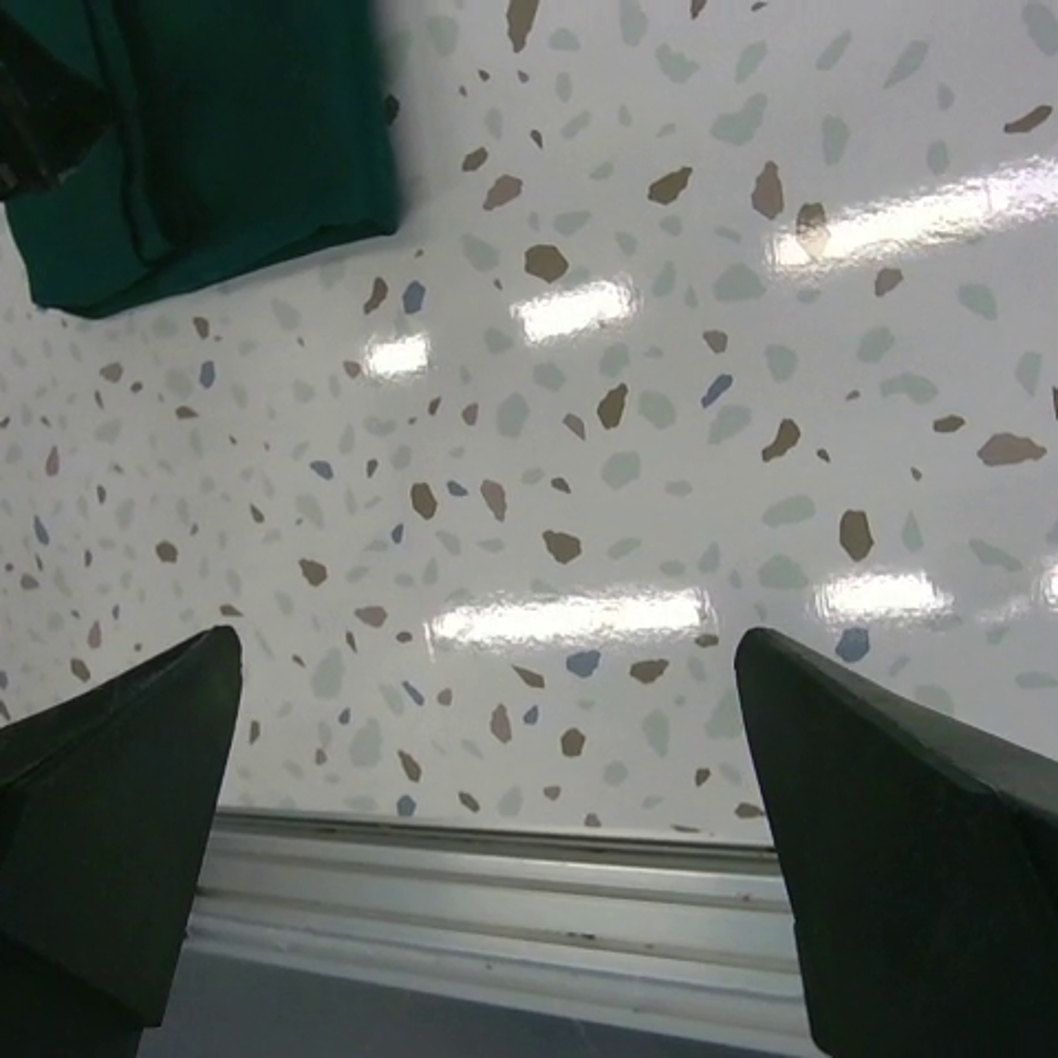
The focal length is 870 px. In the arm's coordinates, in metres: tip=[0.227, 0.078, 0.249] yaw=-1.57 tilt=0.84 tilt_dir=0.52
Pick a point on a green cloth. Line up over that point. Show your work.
Green cloth: pixel (245, 159)
Going straight down, the gripper lands at: (777, 498)
Error right in the picture ≈ -0.243 m
Error up in the picture ≈ 0.151 m
Picture right, in the arm's axes = (cos(yaw), sin(yaw)) = (cos(-1.57), sin(-1.57)) = (0.001, -1.000)
Picture up, in the arm's axes = (-sin(yaw), cos(yaw)) = (1.000, 0.001)
Move = error right * picture right + error up * picture up = -0.243 * (0.001, -1.000) + 0.151 * (1.000, 0.001) = (0.151, 0.243) m
Goal = tip + move = (0.227, 0.078) + (0.151, 0.243) = (0.378, 0.321) m
Length of the move = sqrt(0.151^2 + 0.243^2) = 0.286 m
Lined up to begin with (within 0.02 m)? 0.286 >= 0.02, so no
